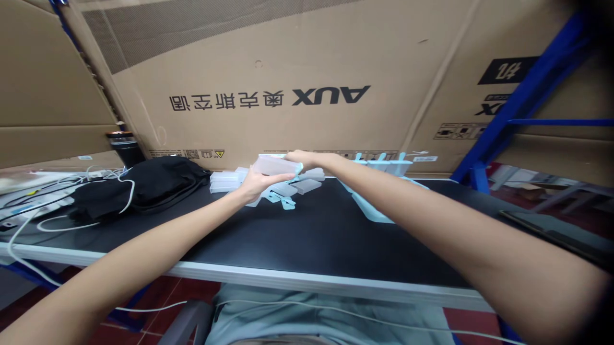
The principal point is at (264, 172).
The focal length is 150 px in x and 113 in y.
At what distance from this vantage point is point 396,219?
0.632ft

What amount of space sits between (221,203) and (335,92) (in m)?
0.461

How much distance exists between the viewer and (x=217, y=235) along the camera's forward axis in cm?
28.2

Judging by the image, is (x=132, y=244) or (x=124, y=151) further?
(x=124, y=151)

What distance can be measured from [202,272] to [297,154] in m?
0.341

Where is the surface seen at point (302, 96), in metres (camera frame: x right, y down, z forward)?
(0.103, -0.277, 0.416)

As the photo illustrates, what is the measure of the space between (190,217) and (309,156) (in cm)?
27.8

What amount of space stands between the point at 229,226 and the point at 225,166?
12.64 inches

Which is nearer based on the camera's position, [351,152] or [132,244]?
[132,244]

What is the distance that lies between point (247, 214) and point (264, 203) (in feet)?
0.202

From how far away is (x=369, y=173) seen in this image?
23.7cm

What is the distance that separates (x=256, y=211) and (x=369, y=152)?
16.64 inches

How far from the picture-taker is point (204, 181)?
19.89 inches

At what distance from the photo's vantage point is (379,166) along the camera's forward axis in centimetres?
47.1

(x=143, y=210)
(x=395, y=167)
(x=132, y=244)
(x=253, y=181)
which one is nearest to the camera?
(x=132, y=244)

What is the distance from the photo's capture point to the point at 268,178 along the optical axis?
28.2cm

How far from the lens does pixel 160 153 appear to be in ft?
1.903

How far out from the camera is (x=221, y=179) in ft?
1.574

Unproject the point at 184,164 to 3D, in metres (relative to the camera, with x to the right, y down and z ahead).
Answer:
(-0.272, -0.039, 0.511)

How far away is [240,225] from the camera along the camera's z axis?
30.4 cm

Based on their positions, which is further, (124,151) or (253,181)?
(124,151)

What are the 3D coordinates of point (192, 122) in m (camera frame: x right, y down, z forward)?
(-0.241, -0.219, 0.502)

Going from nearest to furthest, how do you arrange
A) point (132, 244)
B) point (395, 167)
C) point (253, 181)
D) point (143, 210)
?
point (132, 244) < point (253, 181) < point (143, 210) < point (395, 167)
